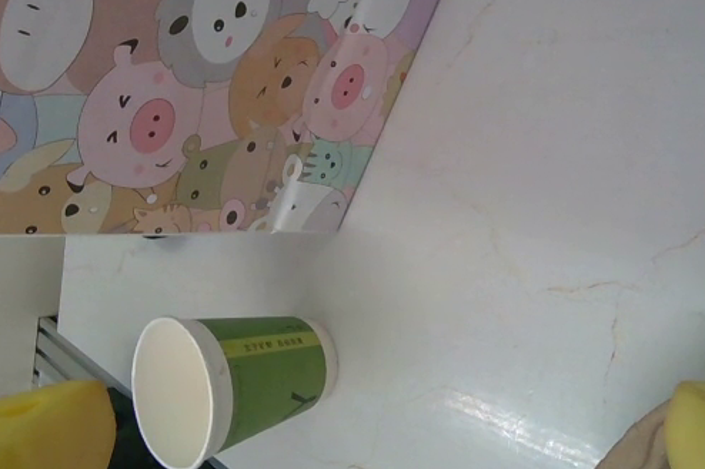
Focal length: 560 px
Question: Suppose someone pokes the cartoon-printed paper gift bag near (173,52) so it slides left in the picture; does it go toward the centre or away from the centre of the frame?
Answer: away from the centre

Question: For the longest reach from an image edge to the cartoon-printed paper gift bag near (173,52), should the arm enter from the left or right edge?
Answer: right

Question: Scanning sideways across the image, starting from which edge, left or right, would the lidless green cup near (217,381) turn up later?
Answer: right

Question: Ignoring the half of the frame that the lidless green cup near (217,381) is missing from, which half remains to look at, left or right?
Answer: left

